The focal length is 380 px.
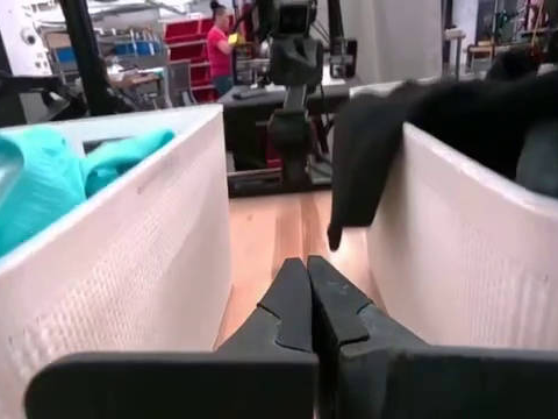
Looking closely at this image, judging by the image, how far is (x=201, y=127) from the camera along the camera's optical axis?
1.097 feet

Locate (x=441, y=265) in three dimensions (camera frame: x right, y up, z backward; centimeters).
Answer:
(9.5, -3.3, -22.5)

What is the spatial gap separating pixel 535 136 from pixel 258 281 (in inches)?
13.58

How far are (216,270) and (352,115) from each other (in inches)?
8.40

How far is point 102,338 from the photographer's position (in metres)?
0.171

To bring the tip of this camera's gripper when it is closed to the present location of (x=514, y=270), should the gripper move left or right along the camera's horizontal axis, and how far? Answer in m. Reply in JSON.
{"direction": "right", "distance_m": 0.086}

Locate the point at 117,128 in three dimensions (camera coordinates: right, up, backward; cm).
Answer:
(-19.7, 9.9, -44.5)

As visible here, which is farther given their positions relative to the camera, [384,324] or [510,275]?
[510,275]

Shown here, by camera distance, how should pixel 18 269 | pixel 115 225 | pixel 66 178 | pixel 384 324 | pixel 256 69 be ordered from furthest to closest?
pixel 256 69 → pixel 66 178 → pixel 115 225 → pixel 18 269 → pixel 384 324

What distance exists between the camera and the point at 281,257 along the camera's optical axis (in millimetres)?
525

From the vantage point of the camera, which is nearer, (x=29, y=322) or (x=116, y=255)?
(x=29, y=322)

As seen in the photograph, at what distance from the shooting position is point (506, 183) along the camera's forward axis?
152 millimetres

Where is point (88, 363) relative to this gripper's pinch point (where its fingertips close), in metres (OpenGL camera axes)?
(-0.023, 0.004, 0.075)

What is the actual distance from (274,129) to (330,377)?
0.664 metres

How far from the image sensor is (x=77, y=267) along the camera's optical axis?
151 millimetres

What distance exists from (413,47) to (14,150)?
2.207 meters

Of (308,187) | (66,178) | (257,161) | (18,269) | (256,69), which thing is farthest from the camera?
(257,161)

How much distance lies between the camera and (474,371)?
0.034 metres

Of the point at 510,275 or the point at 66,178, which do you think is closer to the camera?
the point at 510,275

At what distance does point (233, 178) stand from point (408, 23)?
1.742 metres

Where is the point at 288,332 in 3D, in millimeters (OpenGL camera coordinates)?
(2, -21, -63)

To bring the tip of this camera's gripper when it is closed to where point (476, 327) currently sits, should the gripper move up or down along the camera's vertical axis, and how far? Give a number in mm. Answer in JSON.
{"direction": "down", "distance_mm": 40}

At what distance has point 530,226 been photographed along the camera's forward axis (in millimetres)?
133

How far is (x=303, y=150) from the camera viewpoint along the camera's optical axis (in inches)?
28.72

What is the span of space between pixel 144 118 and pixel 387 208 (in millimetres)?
300

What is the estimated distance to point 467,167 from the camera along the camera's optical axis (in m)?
0.175

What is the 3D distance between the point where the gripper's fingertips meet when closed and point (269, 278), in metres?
0.379
